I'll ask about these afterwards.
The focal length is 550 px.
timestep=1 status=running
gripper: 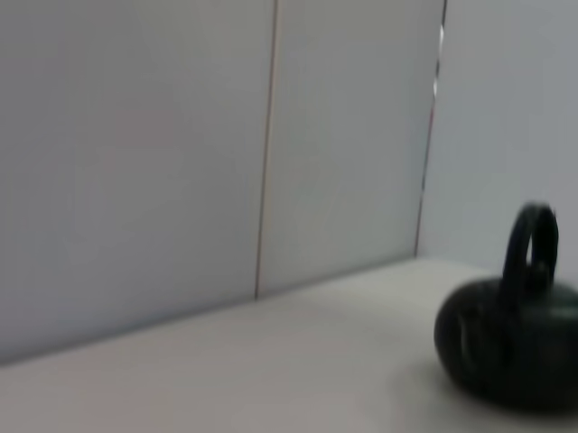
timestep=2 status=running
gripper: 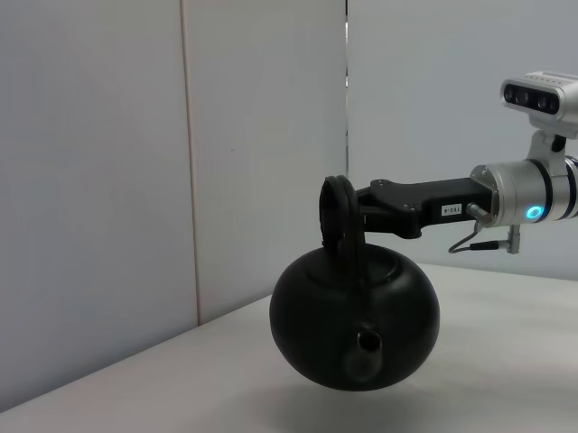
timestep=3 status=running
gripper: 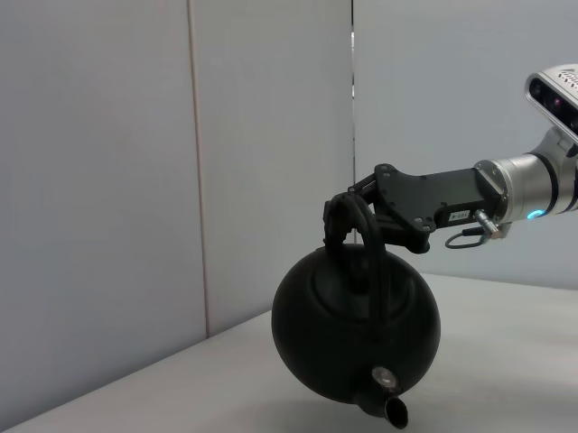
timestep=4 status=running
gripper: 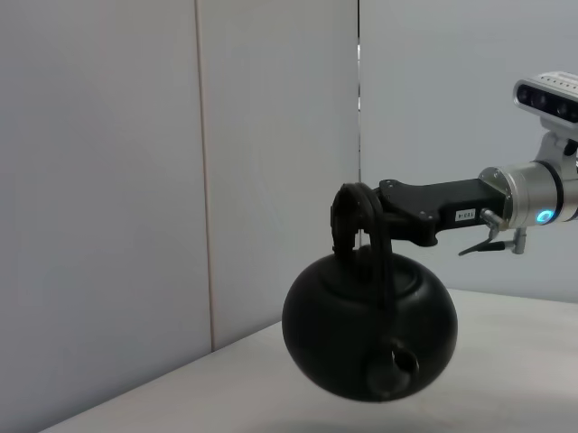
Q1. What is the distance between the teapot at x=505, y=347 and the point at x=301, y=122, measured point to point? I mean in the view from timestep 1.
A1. They're about 37.3 centimetres apart.

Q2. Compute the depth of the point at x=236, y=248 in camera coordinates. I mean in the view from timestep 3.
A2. That's 71.7 centimetres.

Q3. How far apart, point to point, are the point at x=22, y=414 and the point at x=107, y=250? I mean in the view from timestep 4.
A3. They're about 16.1 centimetres apart.

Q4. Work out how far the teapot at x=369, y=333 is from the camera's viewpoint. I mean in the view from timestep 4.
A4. Roughly 36.5 centimetres.

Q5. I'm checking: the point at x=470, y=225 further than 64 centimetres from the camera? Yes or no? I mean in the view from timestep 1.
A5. yes

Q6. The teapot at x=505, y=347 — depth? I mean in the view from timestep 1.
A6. Looks like 39.1 centimetres.

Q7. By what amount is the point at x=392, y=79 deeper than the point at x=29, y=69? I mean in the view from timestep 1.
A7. That's about 38.8 centimetres.

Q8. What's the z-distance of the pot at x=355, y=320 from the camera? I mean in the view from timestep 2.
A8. Approximately 36.0 centimetres.

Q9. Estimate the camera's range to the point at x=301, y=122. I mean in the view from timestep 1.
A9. 66.9 centimetres or so.

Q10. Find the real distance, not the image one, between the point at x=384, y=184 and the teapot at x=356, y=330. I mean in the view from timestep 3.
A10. It's about 12.5 centimetres.

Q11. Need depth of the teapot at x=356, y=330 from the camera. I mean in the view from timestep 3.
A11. Close to 36.3 centimetres.

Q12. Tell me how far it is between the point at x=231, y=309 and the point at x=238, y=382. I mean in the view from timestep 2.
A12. Looks like 21.9 centimetres.

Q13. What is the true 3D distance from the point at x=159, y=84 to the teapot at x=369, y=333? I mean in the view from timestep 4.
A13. Straight line: 36.1 centimetres.

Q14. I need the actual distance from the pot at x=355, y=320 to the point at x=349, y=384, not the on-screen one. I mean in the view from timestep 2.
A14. It's about 4.6 centimetres.

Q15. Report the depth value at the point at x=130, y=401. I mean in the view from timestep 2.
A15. About 48.8 centimetres from the camera.

